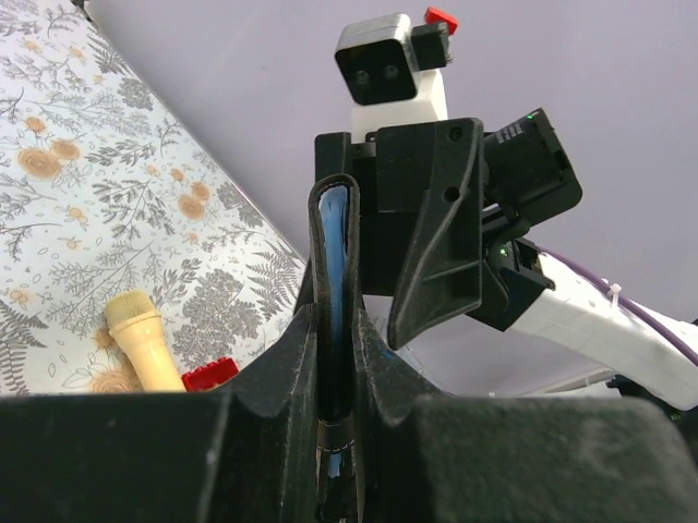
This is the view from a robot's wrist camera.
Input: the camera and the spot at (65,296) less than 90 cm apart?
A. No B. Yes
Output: B
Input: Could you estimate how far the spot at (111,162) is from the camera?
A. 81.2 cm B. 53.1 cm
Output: B
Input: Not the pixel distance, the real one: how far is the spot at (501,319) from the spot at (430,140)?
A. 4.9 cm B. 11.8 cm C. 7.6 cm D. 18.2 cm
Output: D
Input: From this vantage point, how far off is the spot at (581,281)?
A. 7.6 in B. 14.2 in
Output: B
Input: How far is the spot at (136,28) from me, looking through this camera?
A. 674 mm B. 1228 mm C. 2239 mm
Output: A
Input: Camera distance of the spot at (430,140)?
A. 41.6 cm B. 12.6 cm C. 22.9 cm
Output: C
